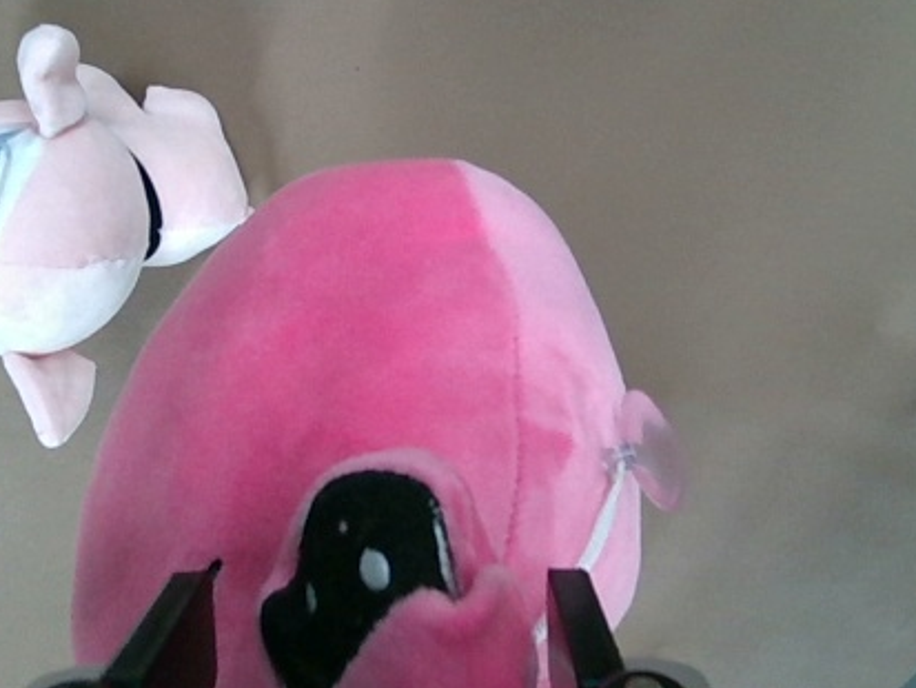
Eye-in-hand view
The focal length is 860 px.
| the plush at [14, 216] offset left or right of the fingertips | Left: 14.3 cm |
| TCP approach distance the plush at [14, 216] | 16.3 cm |
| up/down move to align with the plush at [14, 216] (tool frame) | Up: 7.0 cm |
